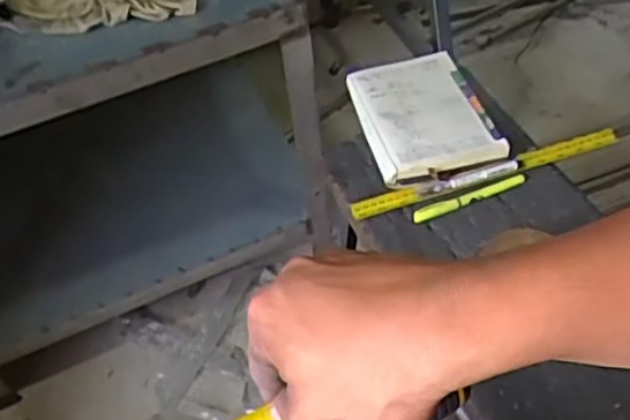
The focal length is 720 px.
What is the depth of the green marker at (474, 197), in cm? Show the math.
Edges: (412, 219), (525, 176)
Actual span across the line of sight ≈ 14.2 cm
Apparent span = √((525 - 412)² + (219 - 176)²) = 121 px
Distance = focal length × actual span / apparent span = 720 × 14.2 / 121 = 84.5 cm
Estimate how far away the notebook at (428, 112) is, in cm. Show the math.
Edges: (363, 133), (480, 103)
Actual span across the line of sight ≈ 15.6 cm
Apparent span = √((480 - 363)² + (133 - 103)²) = 121 px
Distance = focal length × actual span / apparent span = 720 × 15.6 / 121 = 92.8 cm
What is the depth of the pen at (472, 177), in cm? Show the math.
Edges: (418, 192), (519, 164)
Actual span across the line of sight ≈ 12.5 cm
Apparent span = √((519 - 418)² + (192 - 164)²) = 105 px
Distance = focal length × actual span / apparent span = 720 × 12.5 / 105 = 85.7 cm
